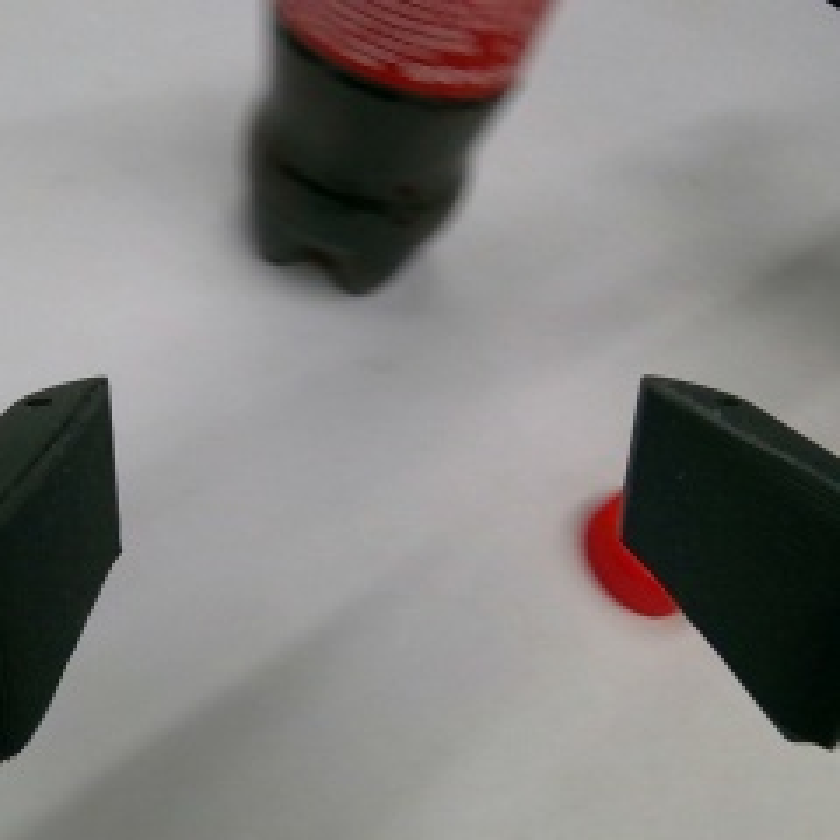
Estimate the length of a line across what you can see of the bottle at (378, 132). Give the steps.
Actual span ≈ 5.1 cm
Opposite edges: (260, 109), (466, 150)
Span in pixels = √((466 − 260)² + (150 − 109)²) = 210 px
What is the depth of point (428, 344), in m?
0.213
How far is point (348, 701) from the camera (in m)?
0.155
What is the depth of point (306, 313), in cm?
20.8
